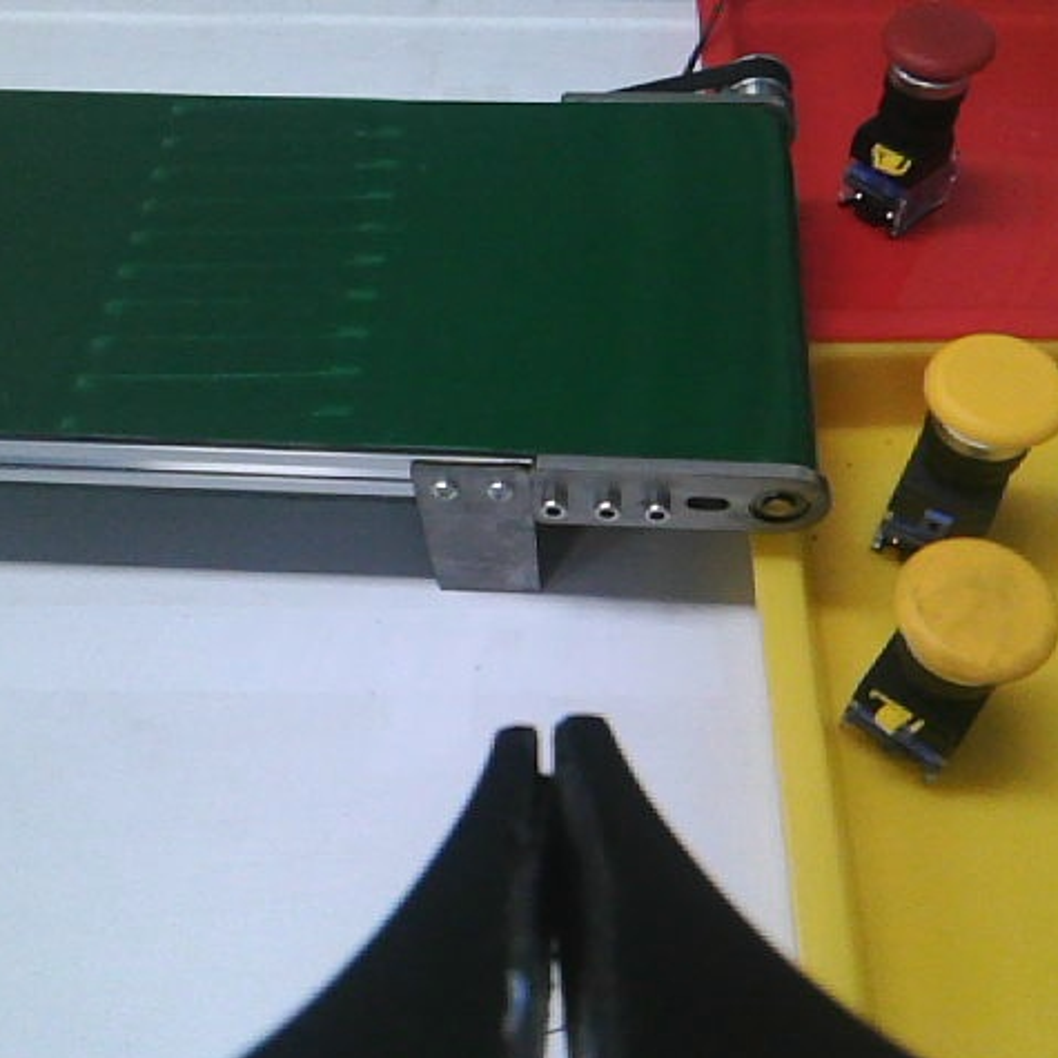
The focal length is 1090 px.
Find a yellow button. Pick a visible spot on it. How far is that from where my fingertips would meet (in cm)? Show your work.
Where the fingertips would meet: pixel (571, 809), depth ≈ 11.7 cm
Yellow button: pixel (978, 613), depth ≈ 26.2 cm
Forward = object depth - fingertip depth = 26.2 - 11.7 = 14.5 cm
Right of the fingertips ≈ 10.0 cm
Down from the fingertips ≈ -0.7 cm
Total distance = √(forward² + right² + down²) = √(14.5² + 10.0² + (-0.7)²) = 17.6 cm
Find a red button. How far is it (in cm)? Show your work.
Location: (938, 43)
Edges: (885, 41), (994, 41)
Span in the image = 994 - 885 = 109 px
True span ≈ 3.6 cm
Depth = focal length · true span / span in the image = 1090 · 3.6 / 109 = 36.0 cm
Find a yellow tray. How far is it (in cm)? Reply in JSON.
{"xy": [1036, 907], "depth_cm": 29.6}
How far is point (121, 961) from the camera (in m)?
0.30
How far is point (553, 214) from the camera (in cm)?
34.7
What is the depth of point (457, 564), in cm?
34.3
